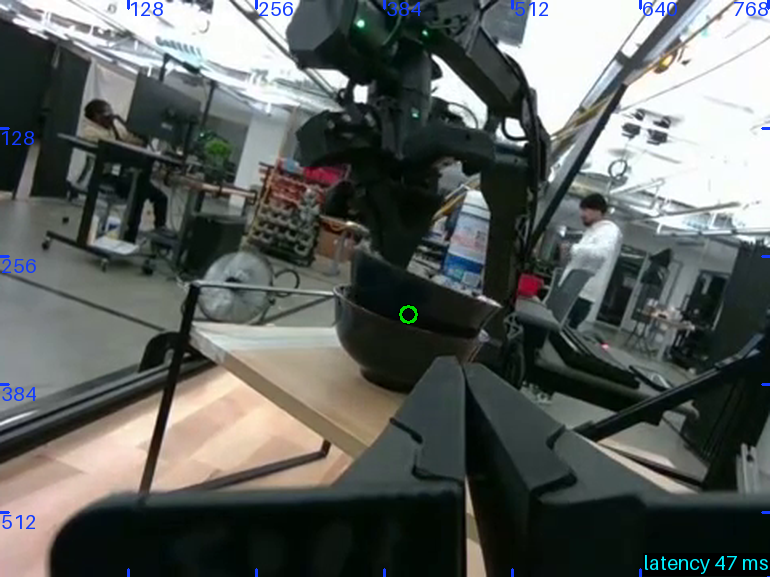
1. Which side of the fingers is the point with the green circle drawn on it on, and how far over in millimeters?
left 19
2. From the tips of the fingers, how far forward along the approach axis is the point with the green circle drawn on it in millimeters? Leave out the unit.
220
